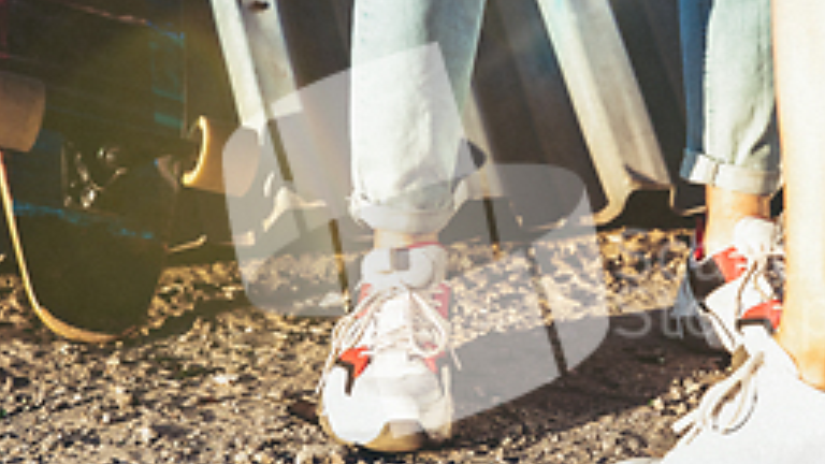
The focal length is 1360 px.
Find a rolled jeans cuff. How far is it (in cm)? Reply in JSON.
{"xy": [414, 211], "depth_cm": 123.1}
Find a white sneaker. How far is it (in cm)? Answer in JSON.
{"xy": [775, 462], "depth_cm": 93.6}
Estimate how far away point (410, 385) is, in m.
1.178
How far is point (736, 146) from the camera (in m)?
1.405
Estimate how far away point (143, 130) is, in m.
1.538
